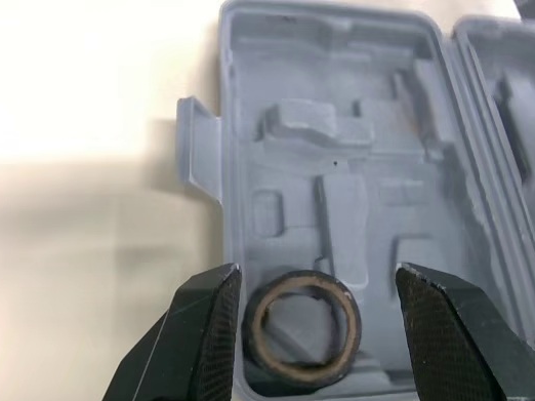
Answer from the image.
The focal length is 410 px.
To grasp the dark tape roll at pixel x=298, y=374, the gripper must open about four centimetres.
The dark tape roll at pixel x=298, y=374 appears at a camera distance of fourteen centimetres.
